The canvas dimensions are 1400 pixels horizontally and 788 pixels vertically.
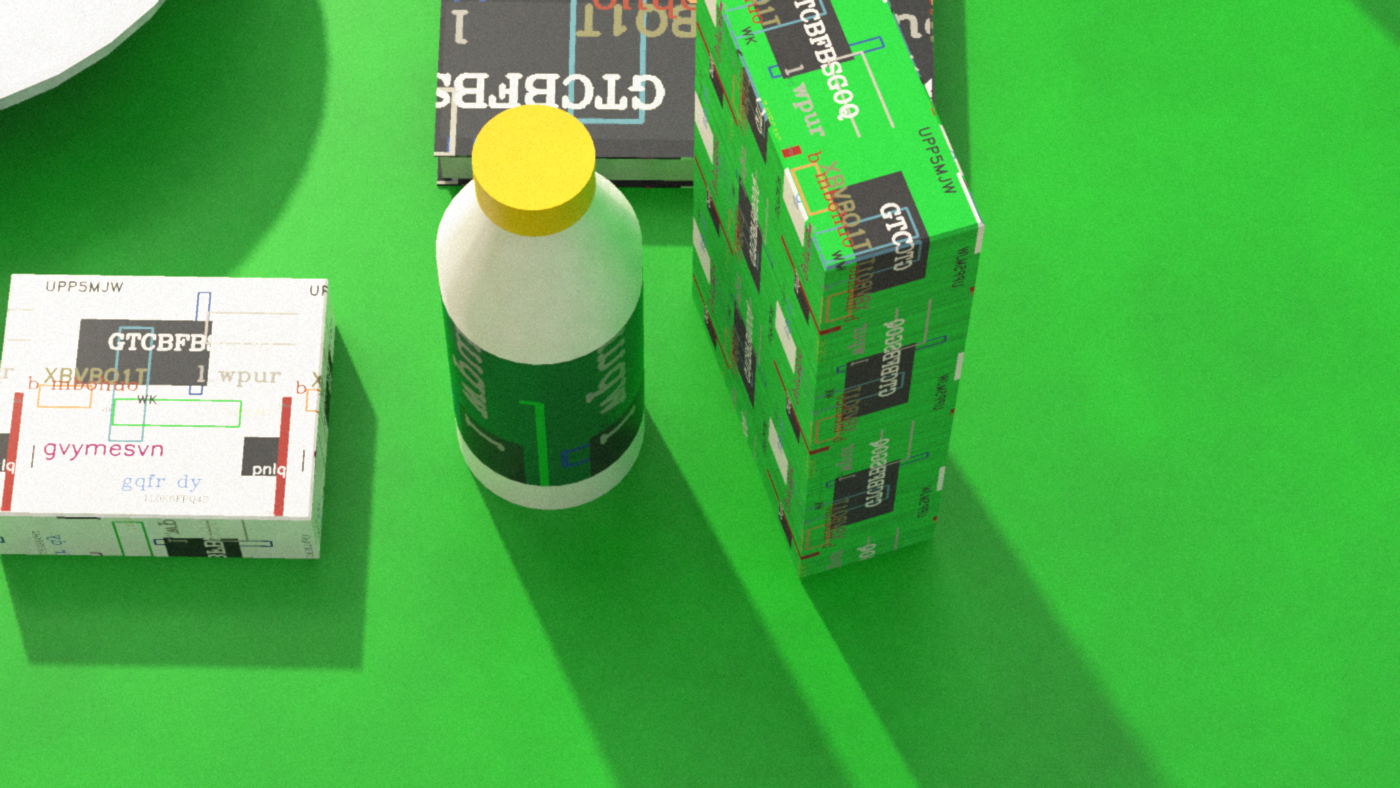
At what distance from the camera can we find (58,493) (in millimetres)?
935

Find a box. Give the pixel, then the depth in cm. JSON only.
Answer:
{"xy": [831, 266], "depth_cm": 80.0}

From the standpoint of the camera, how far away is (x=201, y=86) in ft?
3.365

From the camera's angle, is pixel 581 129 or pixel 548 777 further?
pixel 548 777

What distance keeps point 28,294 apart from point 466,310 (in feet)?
0.505

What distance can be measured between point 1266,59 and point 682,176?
0.586 feet

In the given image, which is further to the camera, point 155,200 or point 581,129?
point 155,200

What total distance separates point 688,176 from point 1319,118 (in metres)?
0.187

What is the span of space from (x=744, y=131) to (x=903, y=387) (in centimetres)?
7.7

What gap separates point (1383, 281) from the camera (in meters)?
0.999

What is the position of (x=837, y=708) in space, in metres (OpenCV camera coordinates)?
(0.037, 0.085, 0.937)

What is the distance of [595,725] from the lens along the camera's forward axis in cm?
93.5

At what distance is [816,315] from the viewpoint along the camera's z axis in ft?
2.707

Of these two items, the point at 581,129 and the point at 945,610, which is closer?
the point at 581,129

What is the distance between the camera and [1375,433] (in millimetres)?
977

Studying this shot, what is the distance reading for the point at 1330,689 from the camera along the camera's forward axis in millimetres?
941

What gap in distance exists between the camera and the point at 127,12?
1010mm

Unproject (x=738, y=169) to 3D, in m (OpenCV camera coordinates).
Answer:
(0.010, -0.056, 0.869)
